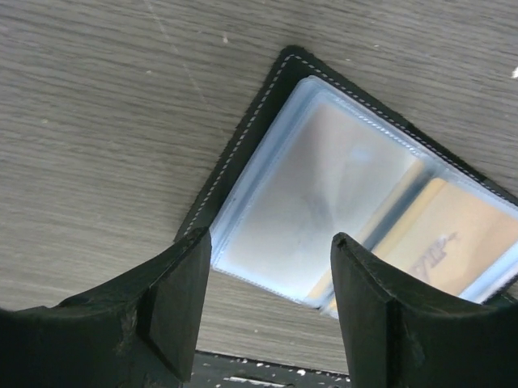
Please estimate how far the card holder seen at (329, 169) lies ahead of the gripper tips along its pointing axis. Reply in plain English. That'd be 21 mm.
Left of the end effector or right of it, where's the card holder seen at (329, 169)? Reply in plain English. From what I can see, right.
